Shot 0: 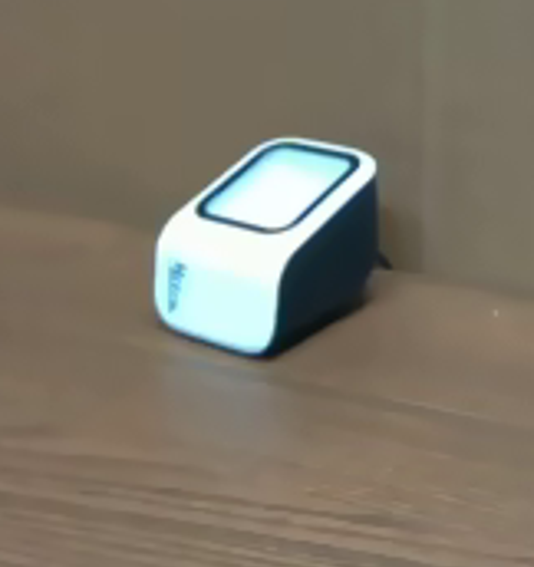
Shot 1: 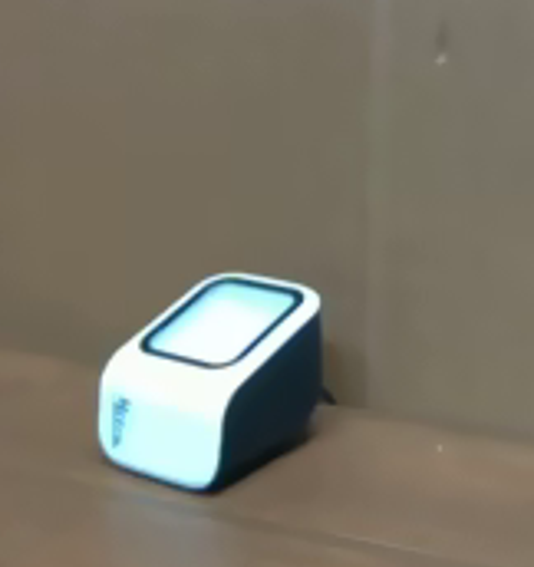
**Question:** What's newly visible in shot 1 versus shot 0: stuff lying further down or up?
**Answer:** up

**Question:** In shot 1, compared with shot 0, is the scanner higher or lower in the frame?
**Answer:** lower

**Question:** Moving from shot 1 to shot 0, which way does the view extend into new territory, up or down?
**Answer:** down

